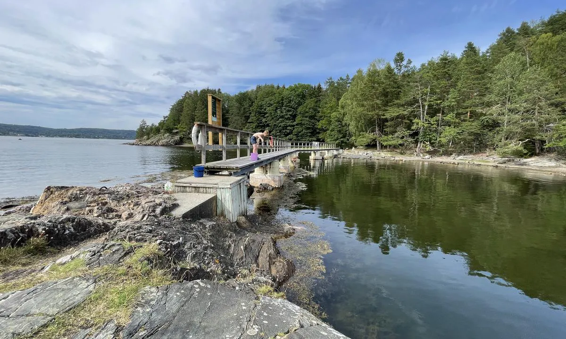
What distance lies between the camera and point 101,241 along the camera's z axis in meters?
3.67

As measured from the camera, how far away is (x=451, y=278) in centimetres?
574

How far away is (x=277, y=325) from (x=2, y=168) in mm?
25524

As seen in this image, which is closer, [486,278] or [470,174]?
[486,278]

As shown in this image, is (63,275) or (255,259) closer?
(63,275)

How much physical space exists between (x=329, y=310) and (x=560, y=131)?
34413 mm

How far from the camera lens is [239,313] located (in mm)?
2680

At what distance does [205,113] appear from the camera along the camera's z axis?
77750 mm

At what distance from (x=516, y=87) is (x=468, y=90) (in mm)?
7452

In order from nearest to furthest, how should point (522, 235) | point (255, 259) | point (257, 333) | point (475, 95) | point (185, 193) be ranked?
point (257, 333), point (255, 259), point (185, 193), point (522, 235), point (475, 95)

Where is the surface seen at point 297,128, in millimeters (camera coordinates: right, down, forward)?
(3973, -10909, 66000)

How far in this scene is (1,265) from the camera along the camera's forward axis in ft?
9.77

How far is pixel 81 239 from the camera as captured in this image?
3934mm

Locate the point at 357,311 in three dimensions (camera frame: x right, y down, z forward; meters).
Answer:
(1.34, 2.58, 4.46)

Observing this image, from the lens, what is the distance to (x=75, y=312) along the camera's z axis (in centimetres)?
224

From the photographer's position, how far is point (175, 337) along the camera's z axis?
86.7 inches

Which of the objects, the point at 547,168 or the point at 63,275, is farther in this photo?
the point at 547,168

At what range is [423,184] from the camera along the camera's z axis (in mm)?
17484

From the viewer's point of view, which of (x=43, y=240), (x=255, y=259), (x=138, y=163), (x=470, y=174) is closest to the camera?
(x=43, y=240)

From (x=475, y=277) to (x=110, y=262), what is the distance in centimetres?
732

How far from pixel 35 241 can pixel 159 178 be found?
1395 centimetres

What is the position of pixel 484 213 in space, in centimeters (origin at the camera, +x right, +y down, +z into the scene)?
(860, 188, 1053)

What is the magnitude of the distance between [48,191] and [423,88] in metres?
46.2
